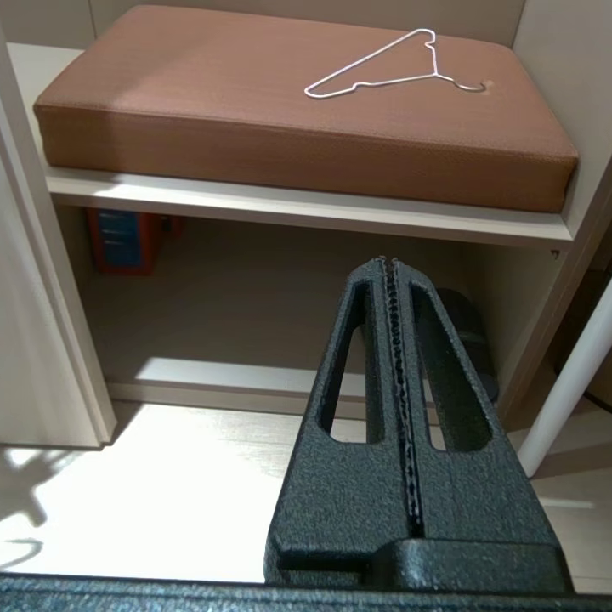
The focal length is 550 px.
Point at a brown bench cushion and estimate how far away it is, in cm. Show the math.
Pixel: (178, 103)
Opposite edges: (53, 81), (561, 128)
Size in pixels = √((561 - 53)² + (128 - 81)²) = 510 px
Physical size ≈ 65.5 cm
Distance from the camera = focal length · physical size / size in pixels = 550 · 65.5 / 510 = 70.6 cm
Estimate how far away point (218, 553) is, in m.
0.778
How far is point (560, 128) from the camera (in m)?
0.708
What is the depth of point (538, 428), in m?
0.805
